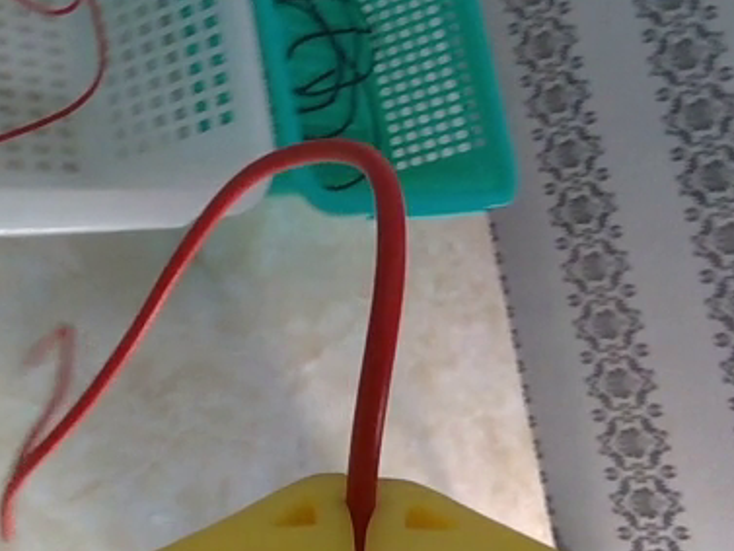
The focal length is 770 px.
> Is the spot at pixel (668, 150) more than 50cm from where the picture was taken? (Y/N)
Y
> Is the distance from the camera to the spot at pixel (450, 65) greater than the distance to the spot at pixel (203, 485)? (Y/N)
Y
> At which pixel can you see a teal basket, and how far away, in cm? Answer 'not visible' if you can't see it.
(415, 2), 62cm
